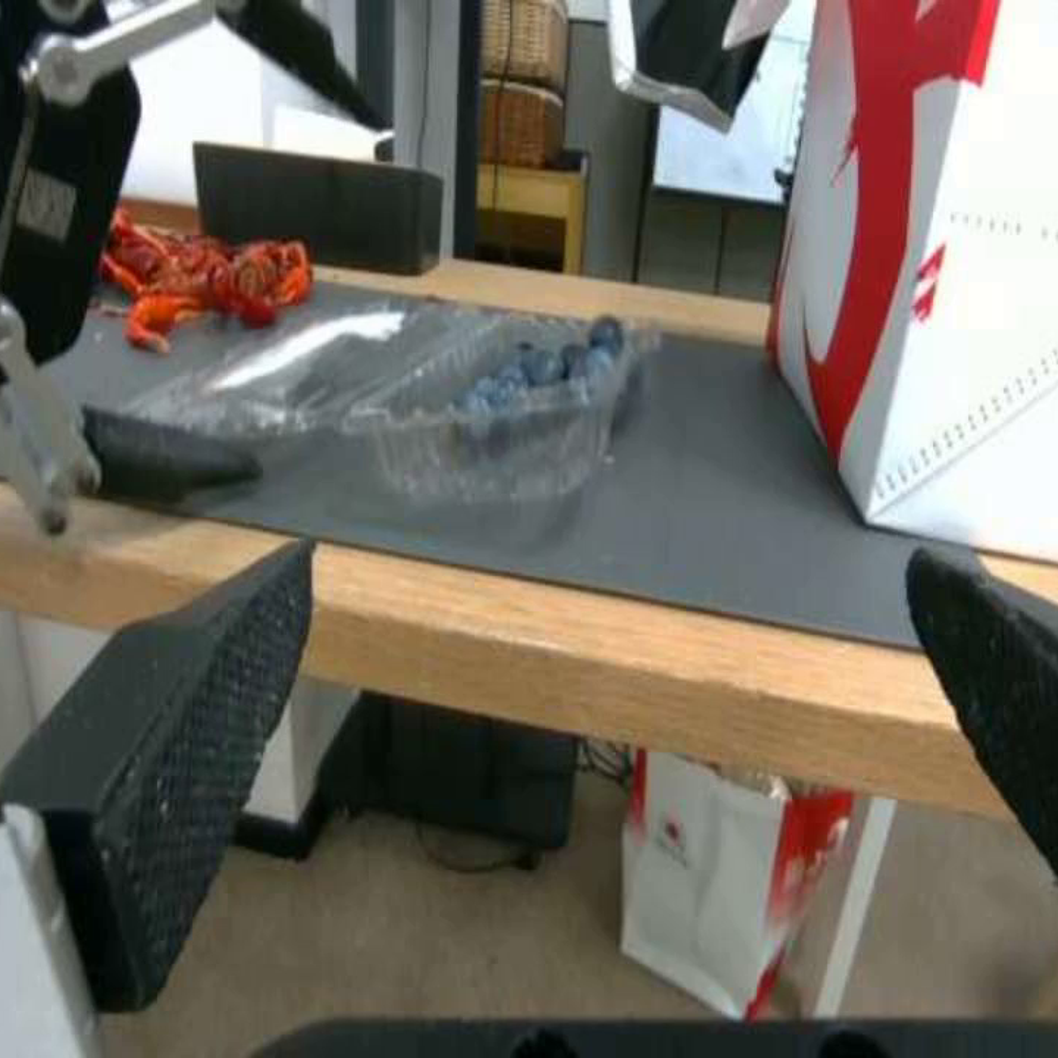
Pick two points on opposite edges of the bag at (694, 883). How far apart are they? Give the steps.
Physical size ≈ 24.9 cm
Edges: (624, 869), (803, 907)
Size in the image = √((803 - 624)² + (907 - 869)²) = 183 px
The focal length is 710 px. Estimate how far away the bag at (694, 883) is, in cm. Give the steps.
Distance = focal length × physical size / size in the image = 710 × 24.9 / 183 = 96.6 cm
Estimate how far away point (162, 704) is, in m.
0.076
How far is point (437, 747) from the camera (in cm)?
128.1
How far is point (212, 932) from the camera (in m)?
1.042
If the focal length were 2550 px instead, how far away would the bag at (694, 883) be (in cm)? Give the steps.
Distance = focal length × physical size / size in the image = 2550 × 24.9 / 183 = 347.0 cm
